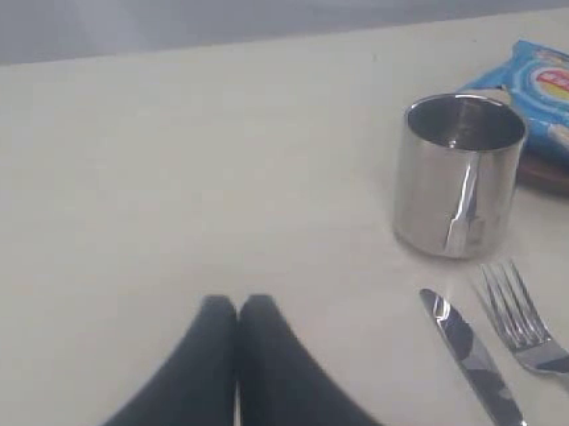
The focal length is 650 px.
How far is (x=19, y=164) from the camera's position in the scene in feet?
1.58

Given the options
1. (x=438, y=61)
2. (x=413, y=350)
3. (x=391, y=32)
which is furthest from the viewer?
(x=391, y=32)

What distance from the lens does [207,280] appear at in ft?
1.25

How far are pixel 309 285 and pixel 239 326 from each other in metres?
0.28

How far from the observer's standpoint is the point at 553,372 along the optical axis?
1.088ft

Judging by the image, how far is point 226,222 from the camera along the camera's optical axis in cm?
42.4

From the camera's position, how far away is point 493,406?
315mm

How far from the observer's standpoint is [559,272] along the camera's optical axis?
15.36 inches

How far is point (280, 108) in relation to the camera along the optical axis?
0.55 metres

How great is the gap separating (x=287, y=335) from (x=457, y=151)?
10.48 inches

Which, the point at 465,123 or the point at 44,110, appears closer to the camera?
the point at 465,123

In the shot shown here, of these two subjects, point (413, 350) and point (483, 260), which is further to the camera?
point (483, 260)

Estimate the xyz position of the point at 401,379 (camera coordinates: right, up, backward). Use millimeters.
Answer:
(57, -81, -326)

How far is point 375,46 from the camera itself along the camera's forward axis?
2.154 feet

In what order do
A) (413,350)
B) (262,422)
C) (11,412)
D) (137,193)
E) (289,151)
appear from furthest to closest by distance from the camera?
(289,151)
(137,193)
(413,350)
(11,412)
(262,422)

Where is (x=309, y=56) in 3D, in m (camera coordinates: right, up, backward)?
(0.025, 0.156, -0.640)

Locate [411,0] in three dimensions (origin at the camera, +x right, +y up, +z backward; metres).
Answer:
(0.190, 0.320, -0.984)

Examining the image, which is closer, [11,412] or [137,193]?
[11,412]

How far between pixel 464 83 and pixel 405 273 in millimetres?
267

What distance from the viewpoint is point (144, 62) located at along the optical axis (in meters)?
0.63

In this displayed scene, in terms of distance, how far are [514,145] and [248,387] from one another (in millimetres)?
297

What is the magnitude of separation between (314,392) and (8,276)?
34.4 centimetres

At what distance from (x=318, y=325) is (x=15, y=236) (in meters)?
0.20
